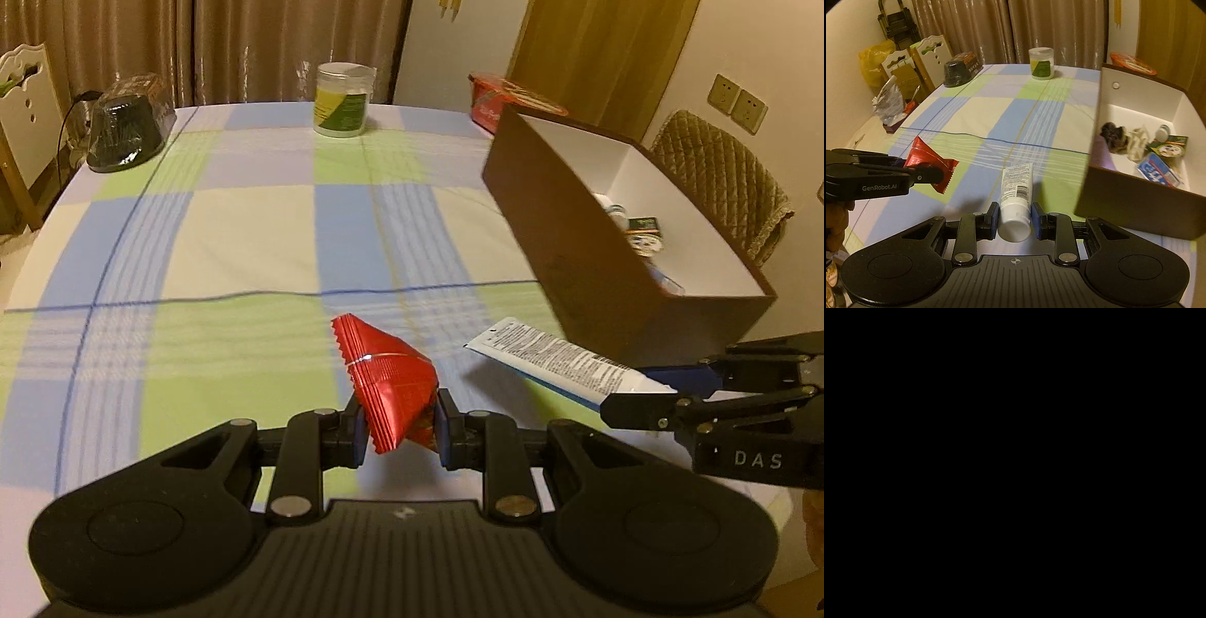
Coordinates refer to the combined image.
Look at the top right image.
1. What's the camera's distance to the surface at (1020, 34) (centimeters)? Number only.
123.1
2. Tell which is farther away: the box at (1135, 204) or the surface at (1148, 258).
box at (1135, 204)
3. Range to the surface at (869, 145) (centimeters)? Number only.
96.3
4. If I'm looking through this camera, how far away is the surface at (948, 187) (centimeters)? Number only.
31.1
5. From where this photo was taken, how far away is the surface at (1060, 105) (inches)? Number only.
16.9
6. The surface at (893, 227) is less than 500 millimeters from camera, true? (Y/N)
Y
